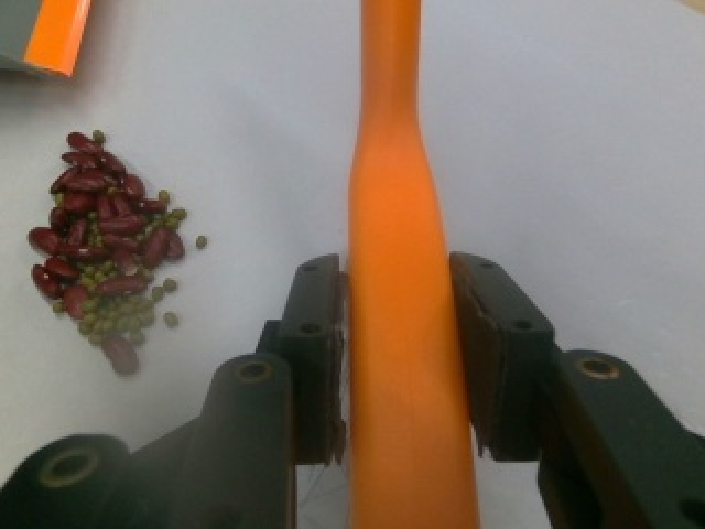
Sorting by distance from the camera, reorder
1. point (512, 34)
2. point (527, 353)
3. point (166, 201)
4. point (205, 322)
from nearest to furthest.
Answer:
point (527, 353), point (205, 322), point (166, 201), point (512, 34)

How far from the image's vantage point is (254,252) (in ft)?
0.592

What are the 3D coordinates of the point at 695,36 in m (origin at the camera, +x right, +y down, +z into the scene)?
(0.189, -0.126, 0.263)

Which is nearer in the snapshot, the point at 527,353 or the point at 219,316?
the point at 527,353

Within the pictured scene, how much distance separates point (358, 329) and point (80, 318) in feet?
0.389

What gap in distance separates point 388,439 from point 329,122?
167mm

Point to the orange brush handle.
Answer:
[393, 221]

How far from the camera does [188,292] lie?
0.561 feet

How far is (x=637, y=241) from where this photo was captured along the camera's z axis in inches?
7.63

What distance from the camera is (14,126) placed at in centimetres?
20.4

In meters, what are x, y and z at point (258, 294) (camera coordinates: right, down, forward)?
(-0.034, 0.011, 0.172)

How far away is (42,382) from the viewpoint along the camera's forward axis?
15.3cm

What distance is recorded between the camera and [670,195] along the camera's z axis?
0.207 metres

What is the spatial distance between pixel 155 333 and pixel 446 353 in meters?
0.114

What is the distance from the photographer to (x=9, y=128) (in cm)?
20.3

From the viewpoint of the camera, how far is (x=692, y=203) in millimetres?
205

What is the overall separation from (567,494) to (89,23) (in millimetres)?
285

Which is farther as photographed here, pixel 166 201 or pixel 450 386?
pixel 166 201
